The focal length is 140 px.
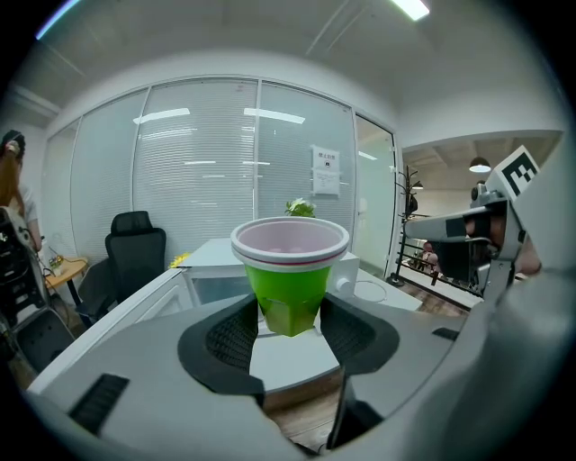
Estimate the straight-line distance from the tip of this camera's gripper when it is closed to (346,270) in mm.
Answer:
270

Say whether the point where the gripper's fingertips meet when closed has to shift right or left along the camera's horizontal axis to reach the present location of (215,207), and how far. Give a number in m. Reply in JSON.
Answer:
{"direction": "left", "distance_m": 0.597}

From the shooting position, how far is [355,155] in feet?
4.589

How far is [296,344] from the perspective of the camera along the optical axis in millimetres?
325

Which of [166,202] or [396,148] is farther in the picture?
[396,148]

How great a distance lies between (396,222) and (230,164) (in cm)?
235.0

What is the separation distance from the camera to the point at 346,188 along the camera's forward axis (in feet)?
4.651

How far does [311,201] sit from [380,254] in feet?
4.866

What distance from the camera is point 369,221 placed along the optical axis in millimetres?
1658

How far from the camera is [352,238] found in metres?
1.545

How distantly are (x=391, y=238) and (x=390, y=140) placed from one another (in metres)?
1.559

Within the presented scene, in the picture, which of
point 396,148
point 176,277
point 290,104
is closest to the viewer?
point 176,277

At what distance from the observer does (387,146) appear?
1618 mm

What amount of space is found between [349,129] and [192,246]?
2.081 metres

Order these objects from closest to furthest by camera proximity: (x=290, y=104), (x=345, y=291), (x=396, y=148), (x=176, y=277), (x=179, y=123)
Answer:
1. (x=176, y=277)
2. (x=345, y=291)
3. (x=179, y=123)
4. (x=290, y=104)
5. (x=396, y=148)

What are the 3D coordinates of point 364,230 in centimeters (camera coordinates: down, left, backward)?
(4.4, -101.9, -165.0)

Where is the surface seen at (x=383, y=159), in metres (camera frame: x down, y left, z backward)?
(-0.991, -1.417, -1.616)

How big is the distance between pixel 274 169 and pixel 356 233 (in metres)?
1.191

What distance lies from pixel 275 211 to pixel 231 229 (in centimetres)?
41.7

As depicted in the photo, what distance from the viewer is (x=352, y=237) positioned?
1.543 metres

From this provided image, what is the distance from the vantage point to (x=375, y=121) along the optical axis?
56.11 inches

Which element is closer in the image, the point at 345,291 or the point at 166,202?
the point at 345,291

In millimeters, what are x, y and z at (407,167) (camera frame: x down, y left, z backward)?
(-873, -1758, -1502)

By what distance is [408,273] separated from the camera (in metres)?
1.887

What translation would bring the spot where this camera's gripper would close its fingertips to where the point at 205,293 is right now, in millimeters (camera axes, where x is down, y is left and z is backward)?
(129, 233, -214)

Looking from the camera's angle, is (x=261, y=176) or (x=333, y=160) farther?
(x=333, y=160)

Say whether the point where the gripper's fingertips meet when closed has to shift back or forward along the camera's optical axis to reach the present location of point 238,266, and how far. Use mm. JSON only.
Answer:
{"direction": "forward", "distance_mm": 190}
